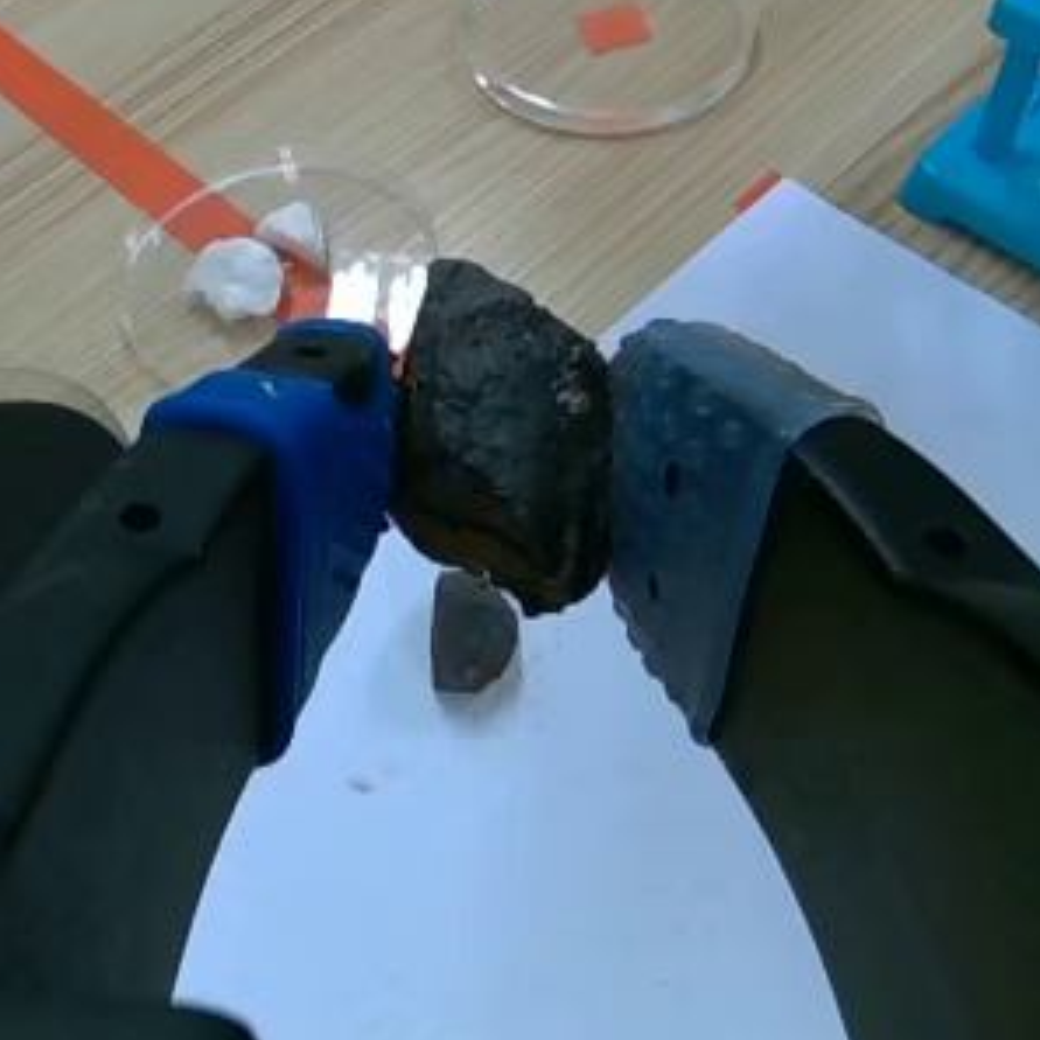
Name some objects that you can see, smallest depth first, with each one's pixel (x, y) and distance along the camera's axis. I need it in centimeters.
white cotton ball: [236, 278]; 37.9 cm
white cotton ball: [295, 229]; 39.0 cm
clear petri dish: [383, 246]; 39.6 cm
orange tape strip: [618, 26]; 43.9 cm

